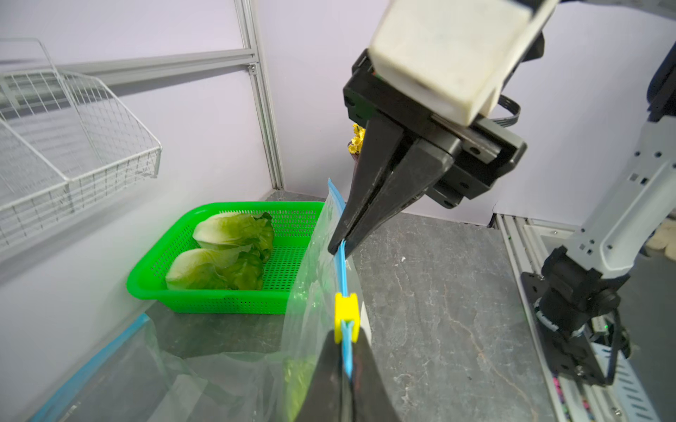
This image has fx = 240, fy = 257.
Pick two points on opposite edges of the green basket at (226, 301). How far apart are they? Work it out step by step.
True size ≈ 25.1 cm
Edges: (224, 202), (224, 313)
Size in the image = 313 - 202 = 111 px
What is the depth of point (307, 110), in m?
0.72
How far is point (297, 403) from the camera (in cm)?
14.7
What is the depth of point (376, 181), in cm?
12.1
